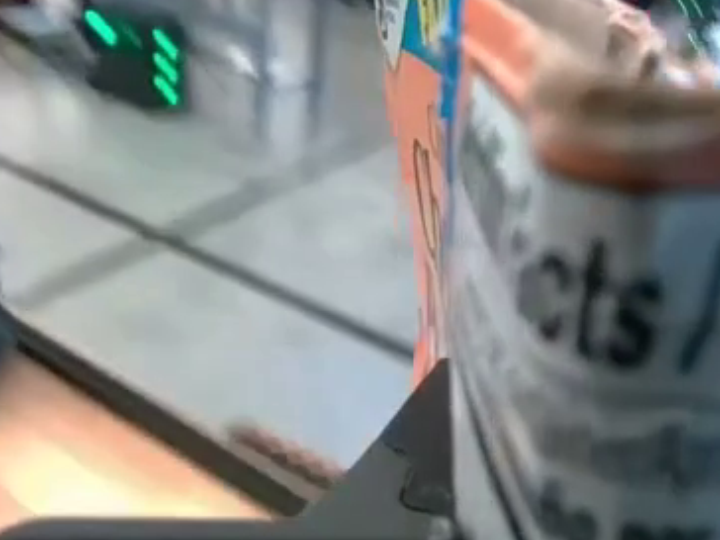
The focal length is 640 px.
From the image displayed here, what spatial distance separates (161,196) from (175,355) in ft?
3.497

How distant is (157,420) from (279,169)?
2747mm

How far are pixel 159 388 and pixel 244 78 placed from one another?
90.67 inches

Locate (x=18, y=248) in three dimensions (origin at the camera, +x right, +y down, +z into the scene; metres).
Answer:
(-1.185, -0.074, 2.298)

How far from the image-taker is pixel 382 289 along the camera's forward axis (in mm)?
2408

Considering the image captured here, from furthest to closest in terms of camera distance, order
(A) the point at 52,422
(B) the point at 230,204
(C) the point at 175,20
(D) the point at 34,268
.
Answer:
(C) the point at 175,20
(B) the point at 230,204
(D) the point at 34,268
(A) the point at 52,422

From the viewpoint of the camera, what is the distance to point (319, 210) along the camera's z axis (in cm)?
287.7

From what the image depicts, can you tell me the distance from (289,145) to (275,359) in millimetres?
1767

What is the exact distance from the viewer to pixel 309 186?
308.2 centimetres

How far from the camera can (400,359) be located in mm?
2069

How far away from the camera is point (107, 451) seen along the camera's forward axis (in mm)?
522

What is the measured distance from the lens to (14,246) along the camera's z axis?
7.562ft

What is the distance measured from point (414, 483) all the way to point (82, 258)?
96.22 inches

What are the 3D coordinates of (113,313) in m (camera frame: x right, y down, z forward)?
(-0.769, 0.138, 2.055)

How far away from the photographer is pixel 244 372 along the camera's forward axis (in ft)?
6.269

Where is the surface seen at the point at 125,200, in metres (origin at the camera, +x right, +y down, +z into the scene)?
(-0.961, -0.284, 2.706)

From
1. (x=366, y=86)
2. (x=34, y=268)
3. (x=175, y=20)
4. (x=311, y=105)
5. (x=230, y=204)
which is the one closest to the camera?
(x=34, y=268)

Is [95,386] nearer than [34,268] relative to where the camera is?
Yes

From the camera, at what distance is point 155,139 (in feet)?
10.794

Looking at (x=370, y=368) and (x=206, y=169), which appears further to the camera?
(x=206, y=169)

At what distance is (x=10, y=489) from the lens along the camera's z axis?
0.481 m

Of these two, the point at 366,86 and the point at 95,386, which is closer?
the point at 95,386

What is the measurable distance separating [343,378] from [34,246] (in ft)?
4.034
